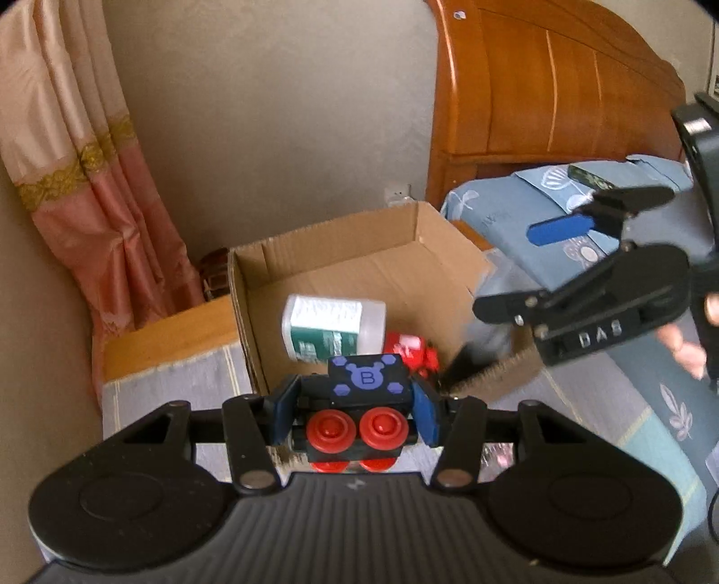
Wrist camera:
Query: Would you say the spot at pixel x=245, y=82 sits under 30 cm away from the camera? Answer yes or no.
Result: no
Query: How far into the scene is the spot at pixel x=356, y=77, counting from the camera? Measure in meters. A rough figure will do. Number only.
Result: 0.71
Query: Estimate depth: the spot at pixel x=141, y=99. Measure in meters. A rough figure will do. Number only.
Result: 0.55
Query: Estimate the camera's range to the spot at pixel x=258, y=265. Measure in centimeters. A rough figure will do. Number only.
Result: 38
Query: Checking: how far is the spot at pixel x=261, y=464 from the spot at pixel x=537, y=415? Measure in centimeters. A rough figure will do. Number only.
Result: 7
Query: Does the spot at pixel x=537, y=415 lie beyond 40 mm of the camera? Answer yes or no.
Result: yes
